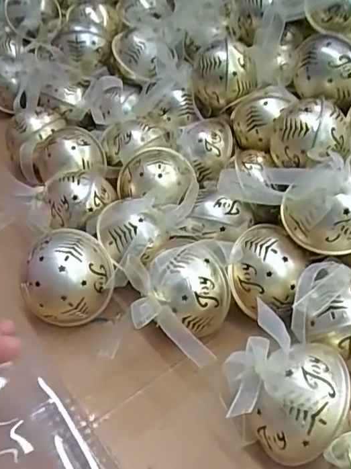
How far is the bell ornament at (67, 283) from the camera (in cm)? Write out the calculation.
Edges: (67, 228), (67, 326)
Actual size ≈ 6.3 cm
Size in the image = 326 − 228 = 98 px
Focal length ≈ 500 px
Distance = focal length × actual size / size in the image = 500 × 6.3 / 98 = 32.1 cm
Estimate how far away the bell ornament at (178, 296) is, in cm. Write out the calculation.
Edges: (200, 240), (200, 367)
Actual size ≈ 7.6 cm
Size in the image = 367 − 240 = 127 px
Distance = focal length × actual size / size in the image = 500 × 7.6 / 127 = 29.9 cm
